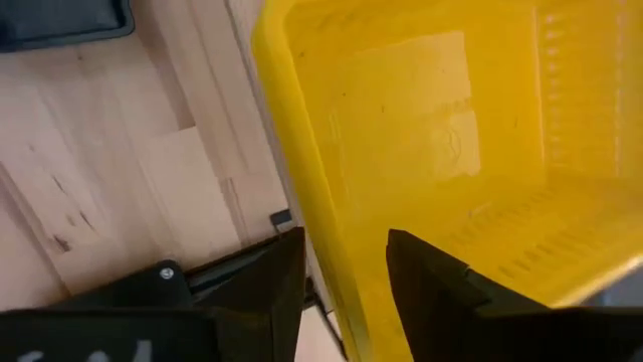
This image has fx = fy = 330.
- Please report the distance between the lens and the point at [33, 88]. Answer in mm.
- Depth: 235 millimetres.
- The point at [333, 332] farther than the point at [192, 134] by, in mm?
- 74 millimetres more distance.
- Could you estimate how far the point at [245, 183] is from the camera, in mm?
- 303 millimetres from the camera.
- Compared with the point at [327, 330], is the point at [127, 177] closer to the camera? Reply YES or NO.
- YES
